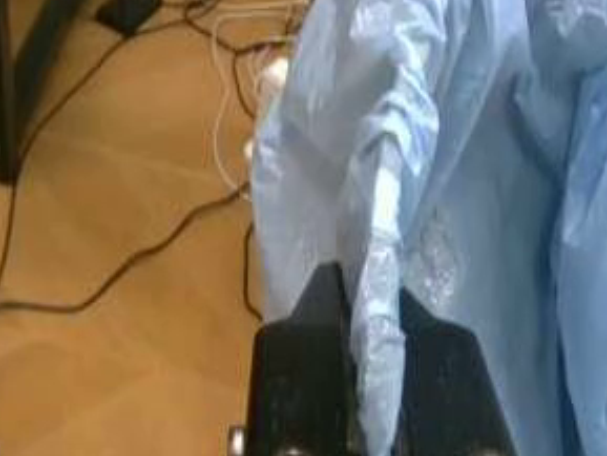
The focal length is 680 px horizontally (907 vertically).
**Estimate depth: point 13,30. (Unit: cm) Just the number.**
152.5

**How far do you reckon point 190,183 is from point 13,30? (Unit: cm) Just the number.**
53.1

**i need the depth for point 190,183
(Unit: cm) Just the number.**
133.4

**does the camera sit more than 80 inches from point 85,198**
no

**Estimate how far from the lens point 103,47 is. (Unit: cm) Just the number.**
154.9

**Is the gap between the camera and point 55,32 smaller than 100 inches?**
yes

